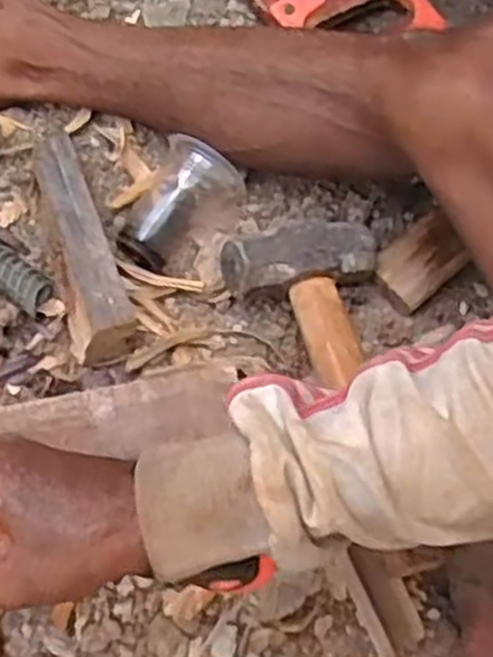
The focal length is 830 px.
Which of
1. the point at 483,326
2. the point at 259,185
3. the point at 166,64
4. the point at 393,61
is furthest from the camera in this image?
the point at 259,185

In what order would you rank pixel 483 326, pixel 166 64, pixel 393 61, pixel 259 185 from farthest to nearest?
pixel 259 185 > pixel 166 64 > pixel 393 61 > pixel 483 326

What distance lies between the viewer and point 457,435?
376 mm

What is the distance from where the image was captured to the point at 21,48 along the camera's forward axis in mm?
624

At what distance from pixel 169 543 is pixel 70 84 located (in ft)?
1.303

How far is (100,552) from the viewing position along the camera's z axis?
1.236 feet

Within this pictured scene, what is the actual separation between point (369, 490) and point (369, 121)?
0.274 metres

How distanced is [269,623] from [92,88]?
403 millimetres

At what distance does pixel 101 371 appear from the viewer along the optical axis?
596 millimetres

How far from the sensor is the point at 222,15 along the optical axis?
2.328ft

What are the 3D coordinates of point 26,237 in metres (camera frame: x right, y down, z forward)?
(-0.172, -0.071, 0.633)

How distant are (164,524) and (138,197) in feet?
1.127

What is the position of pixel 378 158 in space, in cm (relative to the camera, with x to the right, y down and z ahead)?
(9.1, -11.8, 57.3)

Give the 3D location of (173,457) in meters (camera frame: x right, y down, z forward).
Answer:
(-0.035, 0.059, 0.399)

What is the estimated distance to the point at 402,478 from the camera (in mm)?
383

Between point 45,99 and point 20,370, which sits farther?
point 45,99

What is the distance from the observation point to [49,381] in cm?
58.2

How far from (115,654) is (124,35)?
1.422 feet

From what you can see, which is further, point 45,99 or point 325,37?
point 45,99

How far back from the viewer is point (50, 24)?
2.021 ft

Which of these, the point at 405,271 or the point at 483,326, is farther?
the point at 405,271

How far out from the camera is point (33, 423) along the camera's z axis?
0.552 metres

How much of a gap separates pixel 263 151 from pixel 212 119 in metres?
0.045
